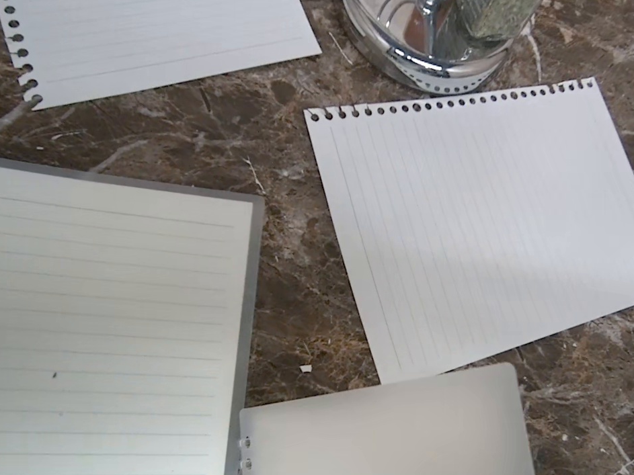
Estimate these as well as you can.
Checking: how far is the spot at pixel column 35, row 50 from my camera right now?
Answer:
Roughly 0.298m.
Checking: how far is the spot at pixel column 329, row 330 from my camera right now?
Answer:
Roughly 0.264m.
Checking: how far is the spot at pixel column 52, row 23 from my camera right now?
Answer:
Roughly 0.306m.
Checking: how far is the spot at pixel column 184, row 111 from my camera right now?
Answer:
Roughly 0.298m.
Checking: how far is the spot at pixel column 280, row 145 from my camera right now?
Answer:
Roughly 0.300m.
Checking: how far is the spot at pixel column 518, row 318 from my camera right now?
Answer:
Roughly 0.280m.
